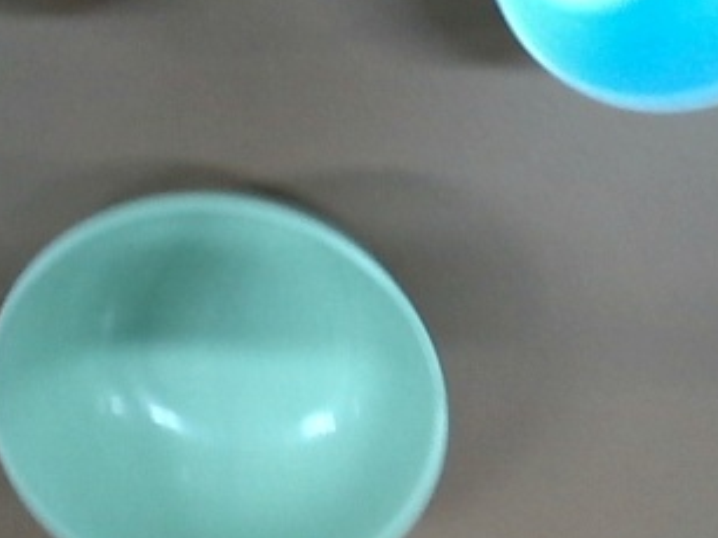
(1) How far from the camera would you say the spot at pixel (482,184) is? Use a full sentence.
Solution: The spot at pixel (482,184) lies at roughly 29.7 centimetres from the camera.
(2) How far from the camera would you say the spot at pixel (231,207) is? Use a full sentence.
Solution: The spot at pixel (231,207) lies at roughly 25.0 centimetres from the camera.
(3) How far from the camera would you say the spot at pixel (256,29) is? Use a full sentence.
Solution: The spot at pixel (256,29) lies at roughly 28.2 centimetres from the camera.
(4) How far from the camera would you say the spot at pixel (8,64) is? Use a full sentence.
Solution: The spot at pixel (8,64) lies at roughly 28.8 centimetres from the camera.
